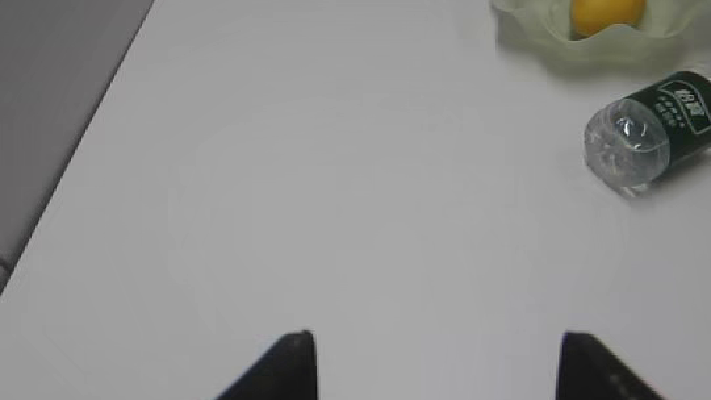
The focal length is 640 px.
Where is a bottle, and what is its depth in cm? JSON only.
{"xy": [705, 104], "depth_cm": 42.5}
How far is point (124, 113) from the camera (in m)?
0.537
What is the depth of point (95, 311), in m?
0.408
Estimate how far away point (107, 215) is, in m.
0.462
